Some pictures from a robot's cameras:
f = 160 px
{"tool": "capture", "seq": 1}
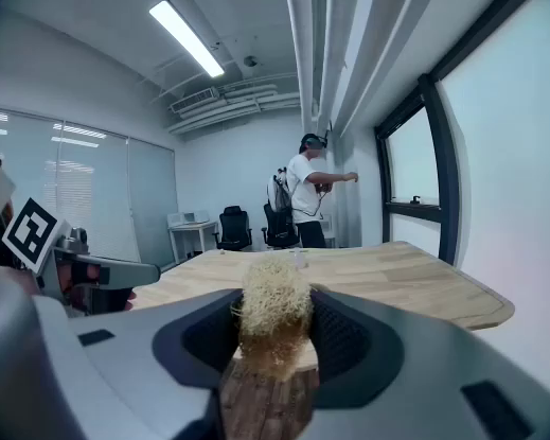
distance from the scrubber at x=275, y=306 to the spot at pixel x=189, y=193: 3.61 m
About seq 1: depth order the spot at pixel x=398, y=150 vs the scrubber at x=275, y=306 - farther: the spot at pixel x=398, y=150
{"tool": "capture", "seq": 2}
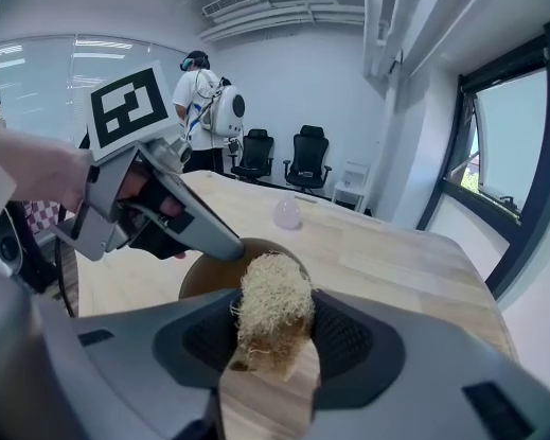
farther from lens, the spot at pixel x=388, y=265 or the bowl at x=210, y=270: the spot at pixel x=388, y=265
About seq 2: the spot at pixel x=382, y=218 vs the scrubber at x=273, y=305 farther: the spot at pixel x=382, y=218
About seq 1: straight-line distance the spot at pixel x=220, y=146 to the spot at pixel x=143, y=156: 1.46 m
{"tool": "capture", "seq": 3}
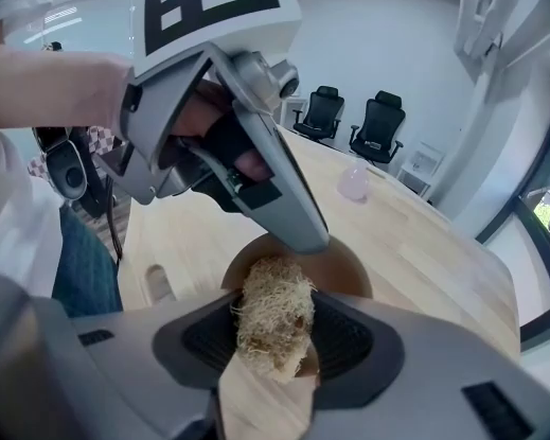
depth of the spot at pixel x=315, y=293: 0.09 m
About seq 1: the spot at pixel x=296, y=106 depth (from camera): 2.38 m
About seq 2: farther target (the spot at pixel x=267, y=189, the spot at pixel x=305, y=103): the spot at pixel x=305, y=103
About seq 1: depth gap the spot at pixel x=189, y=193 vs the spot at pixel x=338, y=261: 2.39 m
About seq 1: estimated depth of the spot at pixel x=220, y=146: 2.94 m
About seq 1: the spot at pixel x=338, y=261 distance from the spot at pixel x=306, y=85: 1.38 m
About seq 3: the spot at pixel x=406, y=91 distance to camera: 1.26 m
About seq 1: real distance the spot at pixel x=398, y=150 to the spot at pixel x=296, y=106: 1.94 m
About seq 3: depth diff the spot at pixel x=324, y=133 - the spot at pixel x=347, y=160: 1.34 m
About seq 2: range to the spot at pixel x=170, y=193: 0.11 m
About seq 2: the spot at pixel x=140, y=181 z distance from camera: 0.10 m
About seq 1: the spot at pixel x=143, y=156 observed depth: 2.19 m
